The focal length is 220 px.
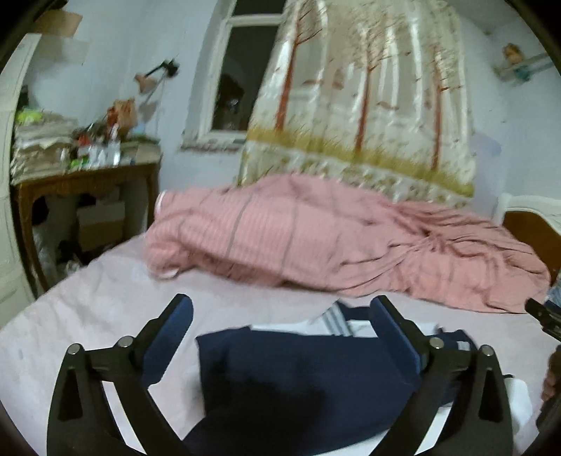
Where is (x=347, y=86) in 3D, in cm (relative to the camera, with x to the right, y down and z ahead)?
(36.9, -78.7, 91.1)

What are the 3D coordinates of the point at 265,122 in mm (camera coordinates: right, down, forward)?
(-58, -532, 931)

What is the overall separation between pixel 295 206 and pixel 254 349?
32.2 cm

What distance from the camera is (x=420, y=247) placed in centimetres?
55.5

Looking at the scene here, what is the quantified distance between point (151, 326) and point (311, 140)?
0.959m

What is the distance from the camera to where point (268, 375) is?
0.241 metres

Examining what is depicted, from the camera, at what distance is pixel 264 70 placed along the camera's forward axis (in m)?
1.079

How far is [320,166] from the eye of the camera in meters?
1.035

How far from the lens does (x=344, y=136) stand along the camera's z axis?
996mm

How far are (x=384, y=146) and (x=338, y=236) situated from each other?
719 mm

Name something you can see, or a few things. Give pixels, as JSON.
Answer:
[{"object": "cluttered wooden side table", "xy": [88, 175]}]

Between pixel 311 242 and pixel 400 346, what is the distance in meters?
0.385

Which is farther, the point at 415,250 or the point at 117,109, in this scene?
the point at 117,109

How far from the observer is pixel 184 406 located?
0.185 meters

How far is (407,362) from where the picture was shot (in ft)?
0.207

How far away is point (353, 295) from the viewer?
484 millimetres

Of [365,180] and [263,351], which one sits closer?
[263,351]

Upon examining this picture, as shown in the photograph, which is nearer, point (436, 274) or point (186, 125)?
point (436, 274)
